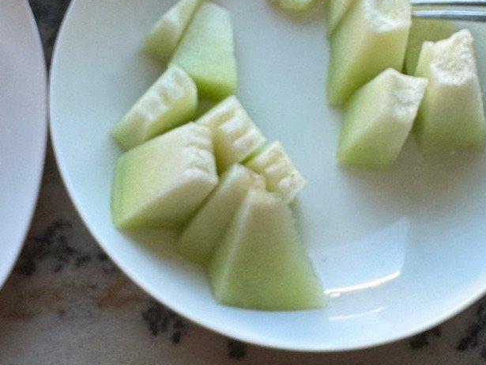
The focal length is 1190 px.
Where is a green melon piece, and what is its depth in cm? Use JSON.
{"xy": [264, 260], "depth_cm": 42.7}
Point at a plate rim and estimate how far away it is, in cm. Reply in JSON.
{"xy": [120, 264], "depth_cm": 42.9}
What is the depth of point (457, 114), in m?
0.431
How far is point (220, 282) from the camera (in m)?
0.429
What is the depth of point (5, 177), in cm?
46.5
